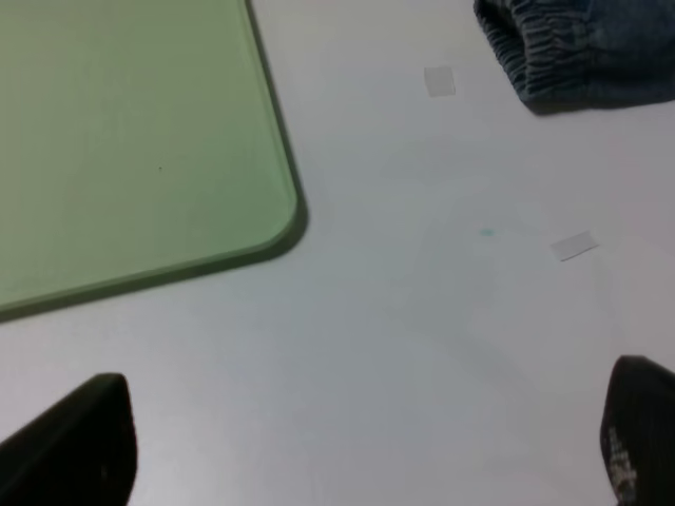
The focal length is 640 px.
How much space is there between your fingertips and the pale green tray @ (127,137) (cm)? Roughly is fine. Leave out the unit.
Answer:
26
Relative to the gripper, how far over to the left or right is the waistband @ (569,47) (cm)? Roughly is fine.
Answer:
12 to the right
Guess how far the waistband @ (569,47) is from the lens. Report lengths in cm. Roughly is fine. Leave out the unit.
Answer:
33
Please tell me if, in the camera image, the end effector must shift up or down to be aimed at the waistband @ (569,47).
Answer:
up
